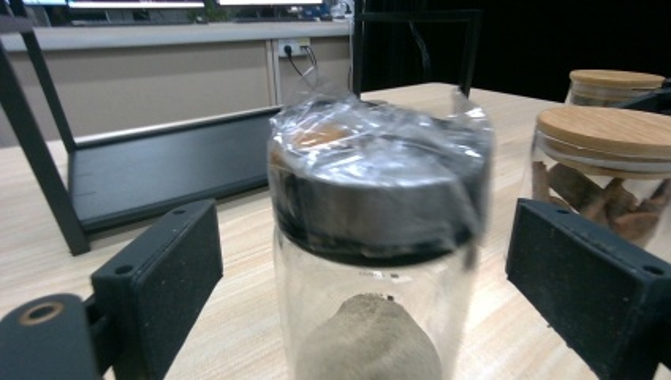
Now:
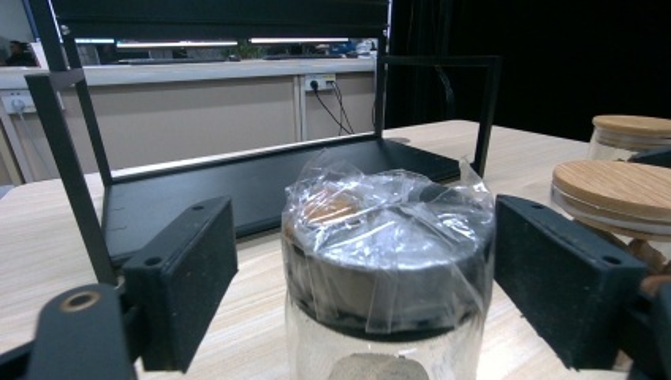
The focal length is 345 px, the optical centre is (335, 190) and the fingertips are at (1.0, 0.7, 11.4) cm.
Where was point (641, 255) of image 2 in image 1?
[616, 196]
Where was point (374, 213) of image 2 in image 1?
[367, 140]
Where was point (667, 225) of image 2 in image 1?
[646, 162]
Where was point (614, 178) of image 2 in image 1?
[596, 120]
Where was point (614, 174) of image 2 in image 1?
[595, 118]
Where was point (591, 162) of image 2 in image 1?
[572, 108]
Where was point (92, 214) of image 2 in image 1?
[58, 181]
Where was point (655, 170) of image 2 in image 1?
[634, 113]
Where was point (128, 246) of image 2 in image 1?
[99, 210]
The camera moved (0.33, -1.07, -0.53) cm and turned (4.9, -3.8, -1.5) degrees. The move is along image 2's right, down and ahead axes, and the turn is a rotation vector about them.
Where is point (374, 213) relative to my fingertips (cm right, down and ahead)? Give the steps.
In image 1: (367, 140)
Lens distortion: small
With the camera's turn undone = (367, 140) rotated by (-4.9, 3.8, 1.5) degrees = (391, 171)
Parallax in y = 171 - 213 = -42 px
Pixels from centre = 171 - 190 = -19 px
Depth = (focal length · move down - pixels from centre · move ahead) / parallax = (345 · (-1.07) - (-19) · (-0.53)) / (-42) = (-369.15 - 10.07) / (-42) = -379.22 / (-42) = 9.0 cm
Right of the camera = (x - centre x) · depth / focal length = (374 - 335) · 9.0 / 345 = 1.0 cm
Down from the camera = (y - centre y) · depth / focal length = (213 - 190) · 9.0 / 345 = 0.6 cm
From the fingertips = (right, down, depth) - fingertips = (1.0, 0.6, 9.0) - (1.0, 0.7, 11.4) = (0.0, -0.1, -2.4) cm
Between the fingers? yes
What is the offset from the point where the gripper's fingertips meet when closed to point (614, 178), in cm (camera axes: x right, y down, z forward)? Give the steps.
In image 1: (596, 120)
Lens distortion: small
With the camera's turn undone = (596, 120) rotated by (-4.9, 3.8, 1.5) degrees = (632, 155)
Parallax in y = 155 - 178 = -23 px
Pixels from centre = 155 - 190 = -35 px
Depth = (focal length · move down - pixels from centre · move ahead) / parallax = (345 · (-1.07) - (-35) · (-0.53)) / (-23) = (-369.15 - 18.55) / (-23) = -387.7 / (-23) = 16.9 cm
Right of the camera ≈ 13.9 cm
Down from the camera ≈ -0.6 cm
From the fingertips = (right, down, depth) - fingertips = (13.9, -0.6, 16.9) - (1.0, 0.7, 11.4) = (12.9, -1.3, 5.5) cm
Between the fingers? no
